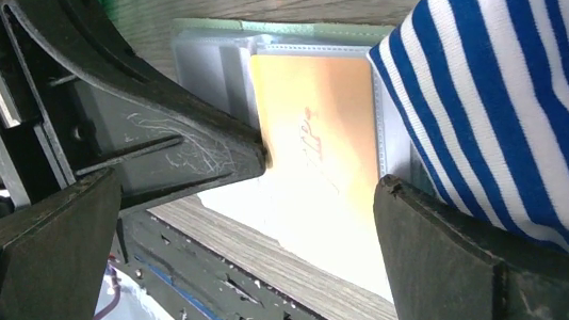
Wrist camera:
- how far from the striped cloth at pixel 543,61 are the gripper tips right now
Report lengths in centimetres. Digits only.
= 9
